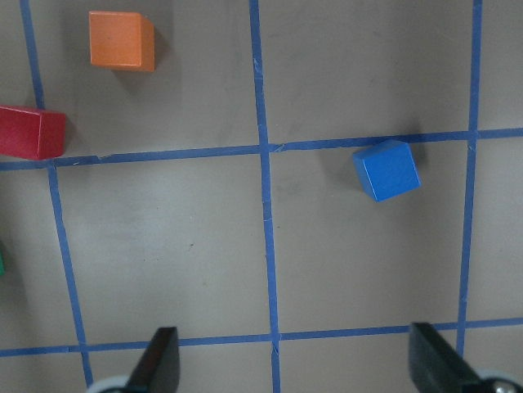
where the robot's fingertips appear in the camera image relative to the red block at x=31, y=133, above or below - Below
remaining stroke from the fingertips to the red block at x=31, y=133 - 22.4 centimetres
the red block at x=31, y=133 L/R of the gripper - Left
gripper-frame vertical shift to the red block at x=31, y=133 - Up 9.9 centimetres
